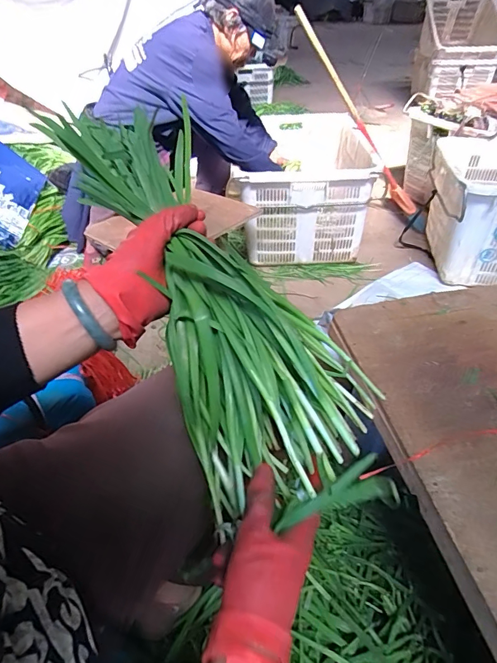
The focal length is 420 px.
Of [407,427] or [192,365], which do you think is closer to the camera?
[192,365]

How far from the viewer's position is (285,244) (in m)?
1.452

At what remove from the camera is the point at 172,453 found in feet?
1.377

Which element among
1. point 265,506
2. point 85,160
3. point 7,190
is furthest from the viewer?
point 7,190

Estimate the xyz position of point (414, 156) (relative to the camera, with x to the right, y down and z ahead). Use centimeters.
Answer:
(70.2, -73.9, 176.5)

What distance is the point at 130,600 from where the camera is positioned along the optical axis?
386 mm

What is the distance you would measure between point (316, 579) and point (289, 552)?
34.7cm

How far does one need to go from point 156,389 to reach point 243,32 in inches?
46.59

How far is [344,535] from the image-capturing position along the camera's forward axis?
0.719m

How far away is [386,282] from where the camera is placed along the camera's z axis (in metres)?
1.405

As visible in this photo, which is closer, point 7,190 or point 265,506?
point 265,506

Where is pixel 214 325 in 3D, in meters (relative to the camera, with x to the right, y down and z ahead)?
(-0.030, -0.006, 0.370)

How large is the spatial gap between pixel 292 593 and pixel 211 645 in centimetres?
6.4

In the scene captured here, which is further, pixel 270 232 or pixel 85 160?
pixel 270 232

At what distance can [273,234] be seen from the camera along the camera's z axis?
1.421 meters

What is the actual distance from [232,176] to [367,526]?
3.351 ft

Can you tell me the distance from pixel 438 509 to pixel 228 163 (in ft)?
3.920

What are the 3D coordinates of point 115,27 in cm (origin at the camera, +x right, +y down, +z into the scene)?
(-70.6, -160.9, 221.6)

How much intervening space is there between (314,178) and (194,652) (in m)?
1.195

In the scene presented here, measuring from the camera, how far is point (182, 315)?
37.4cm

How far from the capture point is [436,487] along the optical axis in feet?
1.563

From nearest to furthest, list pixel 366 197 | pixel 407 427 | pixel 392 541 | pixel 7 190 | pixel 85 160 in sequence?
pixel 85 160, pixel 407 427, pixel 392 541, pixel 366 197, pixel 7 190

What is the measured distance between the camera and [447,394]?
0.580 m
